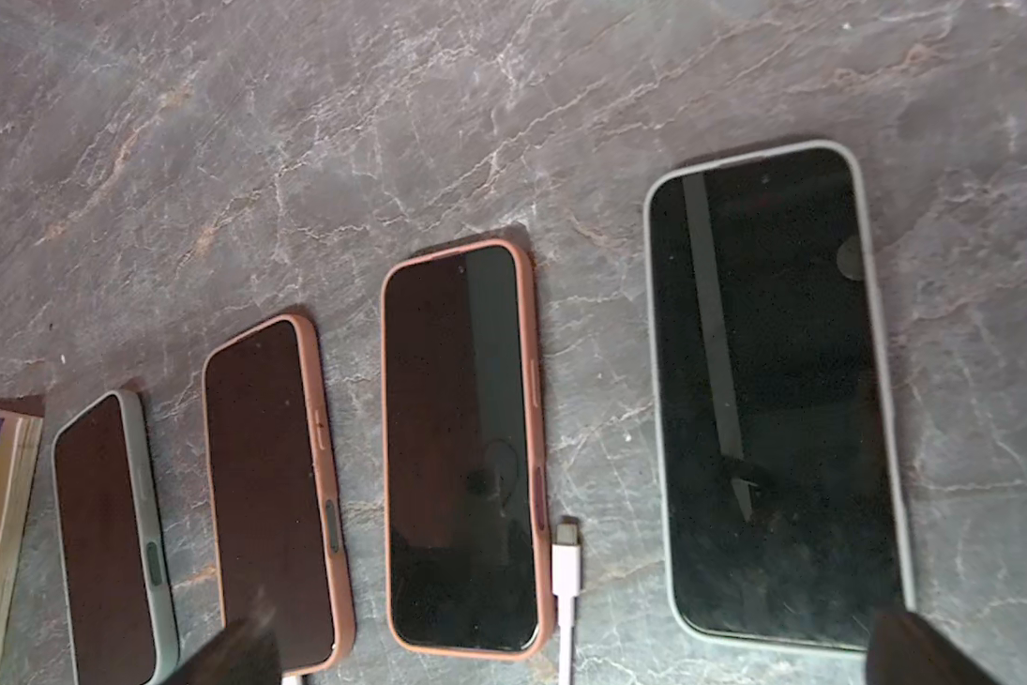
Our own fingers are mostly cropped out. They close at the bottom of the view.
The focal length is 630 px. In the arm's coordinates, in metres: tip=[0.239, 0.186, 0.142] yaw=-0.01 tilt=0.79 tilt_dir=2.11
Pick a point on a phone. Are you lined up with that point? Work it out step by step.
Phone: pixel (784, 513)
Where the gripper would land, going straight down: (747, 533)
Error right in the image ≈ 0.012 m
Error up in the image ≈ 0.007 m
Image right, in the arm's axes = (cos(yaw), sin(yaw)) = (cos(-0.01), sin(-0.01)) = (1.000, -0.010)
Image up, in the arm's axes = (-sin(yaw), cos(yaw)) = (0.010, 1.000)
Move = error right × image right + error up × image up = 0.012 × (1.000, -0.010) + 0.007 × (0.010, 1.000) = (0.012, 0.007) m
New position = tip + move = (0.239, 0.186) + (0.012, 0.007) = (0.251, 0.193) m
Distance to move = √(0.012² + 0.007²) = 0.014 m
Lined up (within 0.02 m)? 0.014 < 0.02, so yes
